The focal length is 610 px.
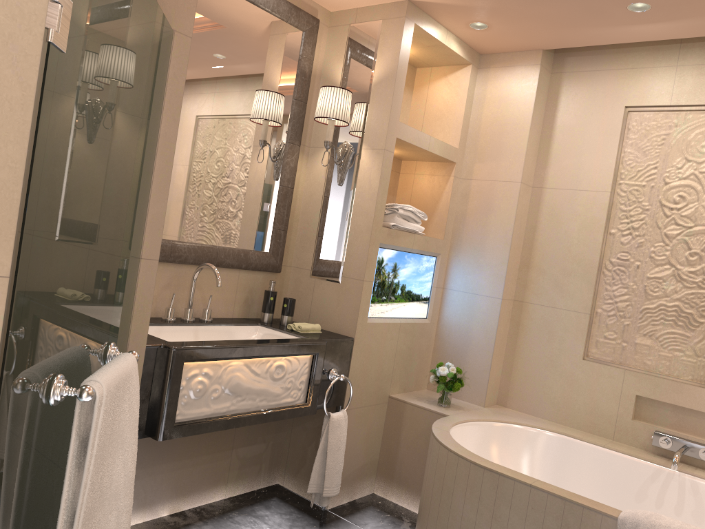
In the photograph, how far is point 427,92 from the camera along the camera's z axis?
11.9ft

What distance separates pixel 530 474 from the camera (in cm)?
303

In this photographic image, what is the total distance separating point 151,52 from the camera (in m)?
2.47

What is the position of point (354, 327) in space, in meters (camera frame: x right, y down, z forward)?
(0.01, 0.31, 2.97)

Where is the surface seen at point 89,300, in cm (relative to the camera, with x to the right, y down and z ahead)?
(-93, 13, 215)

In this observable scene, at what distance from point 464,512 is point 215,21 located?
229 cm

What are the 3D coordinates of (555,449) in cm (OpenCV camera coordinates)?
(101, 92, 304)

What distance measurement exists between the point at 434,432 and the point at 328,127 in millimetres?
1511

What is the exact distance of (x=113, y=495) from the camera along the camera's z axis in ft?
4.47

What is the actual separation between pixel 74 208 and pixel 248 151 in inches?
33.8

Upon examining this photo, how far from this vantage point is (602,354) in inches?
124

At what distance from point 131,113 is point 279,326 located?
1.17 m

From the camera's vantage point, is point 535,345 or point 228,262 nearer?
point 228,262

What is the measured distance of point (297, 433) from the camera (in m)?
3.14

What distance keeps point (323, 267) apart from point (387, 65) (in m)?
1.04

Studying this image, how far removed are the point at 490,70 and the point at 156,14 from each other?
1.85 m

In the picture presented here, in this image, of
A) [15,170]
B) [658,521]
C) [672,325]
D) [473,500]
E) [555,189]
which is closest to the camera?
[15,170]

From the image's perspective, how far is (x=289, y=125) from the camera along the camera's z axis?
3.08m

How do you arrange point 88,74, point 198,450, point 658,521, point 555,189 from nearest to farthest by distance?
point 658,521 < point 88,74 < point 198,450 < point 555,189

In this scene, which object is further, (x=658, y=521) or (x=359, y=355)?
(x=359, y=355)

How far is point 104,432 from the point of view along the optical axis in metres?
1.24

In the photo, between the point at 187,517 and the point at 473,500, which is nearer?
the point at 473,500

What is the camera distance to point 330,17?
3224mm
